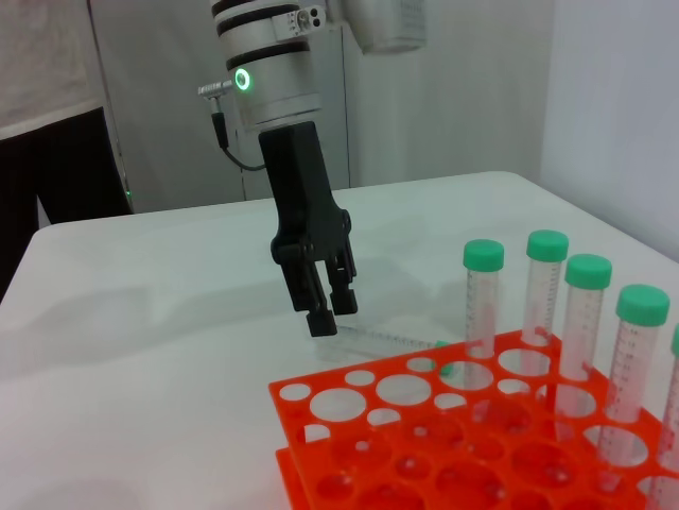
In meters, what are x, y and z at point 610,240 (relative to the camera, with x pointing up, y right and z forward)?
(0.017, 0.275, 0.676)

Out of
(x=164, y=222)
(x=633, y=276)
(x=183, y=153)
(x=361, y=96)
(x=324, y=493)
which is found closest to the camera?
(x=324, y=493)

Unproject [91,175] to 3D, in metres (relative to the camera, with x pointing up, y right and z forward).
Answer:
(0.164, -0.519, 1.317)

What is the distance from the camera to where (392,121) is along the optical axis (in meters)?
1.480

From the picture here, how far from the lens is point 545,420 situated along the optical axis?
0.332 m

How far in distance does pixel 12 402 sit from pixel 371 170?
1.337 meters

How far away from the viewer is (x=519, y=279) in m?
0.603

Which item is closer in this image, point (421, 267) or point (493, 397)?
point (493, 397)

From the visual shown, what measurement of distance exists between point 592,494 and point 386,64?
1276 mm

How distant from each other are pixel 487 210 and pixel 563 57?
20.6cm

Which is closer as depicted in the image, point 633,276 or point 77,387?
point 77,387

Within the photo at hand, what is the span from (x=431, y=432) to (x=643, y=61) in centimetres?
49.1

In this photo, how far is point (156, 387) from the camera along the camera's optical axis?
0.461 meters

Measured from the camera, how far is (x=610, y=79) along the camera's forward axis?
69.7 centimetres

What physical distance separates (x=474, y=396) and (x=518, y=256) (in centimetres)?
32.6

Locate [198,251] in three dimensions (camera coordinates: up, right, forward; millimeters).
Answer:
(6, -155, 673)

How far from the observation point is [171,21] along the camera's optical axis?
1885 millimetres

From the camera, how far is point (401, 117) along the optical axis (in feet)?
4.617

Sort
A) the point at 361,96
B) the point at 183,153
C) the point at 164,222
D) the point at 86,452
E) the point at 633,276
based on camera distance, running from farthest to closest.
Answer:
the point at 183,153 > the point at 361,96 > the point at 164,222 > the point at 633,276 > the point at 86,452

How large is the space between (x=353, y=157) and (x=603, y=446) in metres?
1.616

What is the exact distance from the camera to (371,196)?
2.697 feet

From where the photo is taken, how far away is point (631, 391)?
12.35 inches

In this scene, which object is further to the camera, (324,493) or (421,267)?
(421,267)
